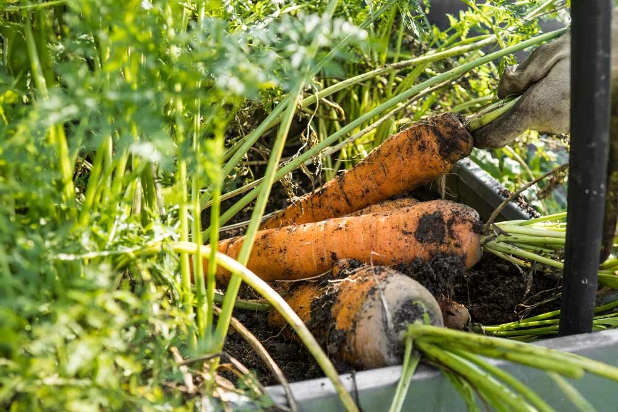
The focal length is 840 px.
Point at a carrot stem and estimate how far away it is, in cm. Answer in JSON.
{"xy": [384, 107], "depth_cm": 50.8}
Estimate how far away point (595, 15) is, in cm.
37.3
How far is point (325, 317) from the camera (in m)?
0.453
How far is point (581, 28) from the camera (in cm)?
37.7
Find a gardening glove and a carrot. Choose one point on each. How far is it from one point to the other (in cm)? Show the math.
Gardening glove: at (536, 96), depth ≈ 49.1 cm
Carrot: at (361, 241), depth ≈ 49.8 cm
Difference across the image ≈ 13.2 cm
Depth difference = 49.8 − 49.1 = 0.7 cm
Straight-line distance = √(difference across the image² + depth difference²) = √(13.2² + 0.7²) = 13.2 cm
